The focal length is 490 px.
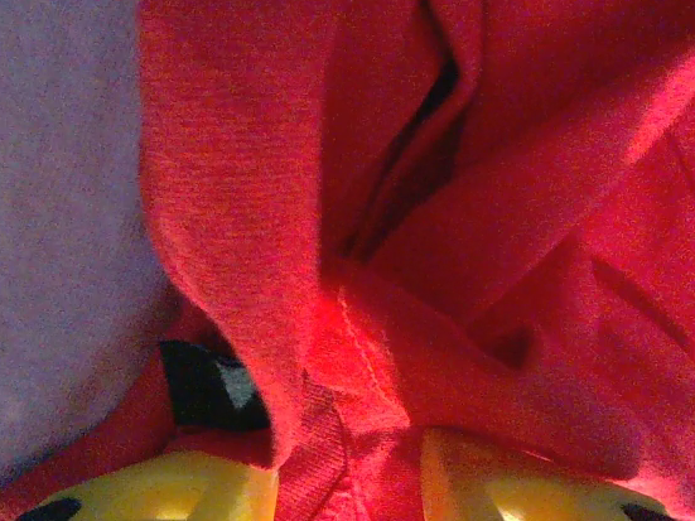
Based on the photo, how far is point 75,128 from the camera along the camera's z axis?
62mm

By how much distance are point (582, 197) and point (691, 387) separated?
0.171 ft

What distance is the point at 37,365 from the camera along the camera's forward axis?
0.070 meters

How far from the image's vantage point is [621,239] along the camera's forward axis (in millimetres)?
91

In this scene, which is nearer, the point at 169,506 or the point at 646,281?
the point at 169,506

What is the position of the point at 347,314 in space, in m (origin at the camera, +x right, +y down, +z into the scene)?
(0.000, 0.008, 0.075)

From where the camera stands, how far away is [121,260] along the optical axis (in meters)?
0.068

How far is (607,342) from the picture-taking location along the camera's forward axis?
0.090 meters

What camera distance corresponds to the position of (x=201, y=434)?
0.260 feet

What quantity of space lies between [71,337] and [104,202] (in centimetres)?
2.1

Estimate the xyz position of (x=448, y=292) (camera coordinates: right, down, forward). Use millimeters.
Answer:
(15, 5, 75)

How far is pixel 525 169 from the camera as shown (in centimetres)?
7.1

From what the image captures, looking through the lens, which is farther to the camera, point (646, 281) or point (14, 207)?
point (646, 281)

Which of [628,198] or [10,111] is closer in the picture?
[10,111]

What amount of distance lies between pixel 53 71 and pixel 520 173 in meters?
0.063

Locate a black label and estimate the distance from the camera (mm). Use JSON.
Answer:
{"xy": [203, 385], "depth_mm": 77}

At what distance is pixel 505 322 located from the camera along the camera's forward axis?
79 mm

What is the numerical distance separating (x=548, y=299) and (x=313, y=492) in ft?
0.186
